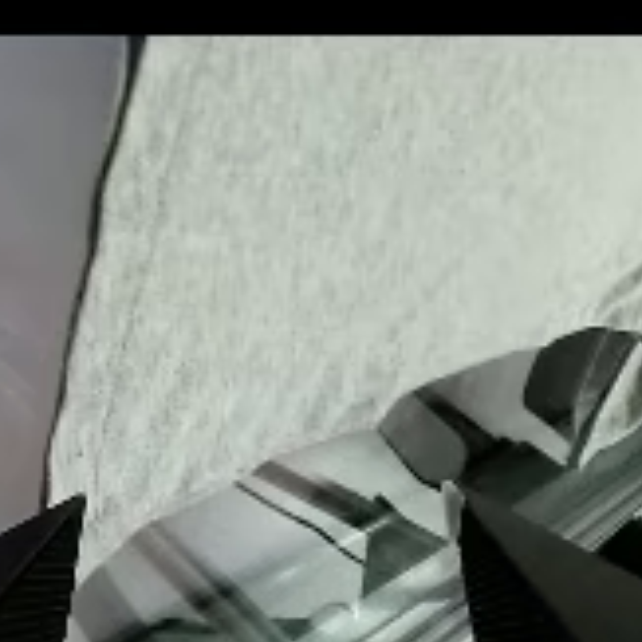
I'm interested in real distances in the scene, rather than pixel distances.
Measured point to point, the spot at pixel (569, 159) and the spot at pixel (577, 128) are 13 millimeters apart.
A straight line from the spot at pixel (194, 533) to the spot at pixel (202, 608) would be 45 millimeters long.
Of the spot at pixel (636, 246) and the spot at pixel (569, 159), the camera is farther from the spot at pixel (636, 246).
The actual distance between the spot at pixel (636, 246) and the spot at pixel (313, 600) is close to 218 millimeters.
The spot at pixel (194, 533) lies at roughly 312 millimeters from the camera.
